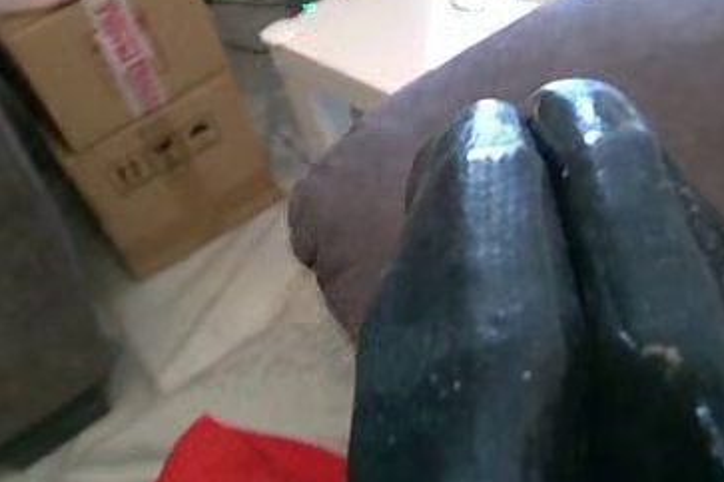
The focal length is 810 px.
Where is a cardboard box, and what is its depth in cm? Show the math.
Position in the image: (180, 174)
Edges: (95, 212), (260, 141)
Apparent span = sqrt((260 - 95)^2 + (212 - 141)^2) = 180 px
Real span: about 23.1 cm
Depth = focal length * real span / apparent span = 810 * 23.1 / 180 = 104.0 cm
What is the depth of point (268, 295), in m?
1.072
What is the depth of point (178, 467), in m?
0.515
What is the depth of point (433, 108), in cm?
43.1
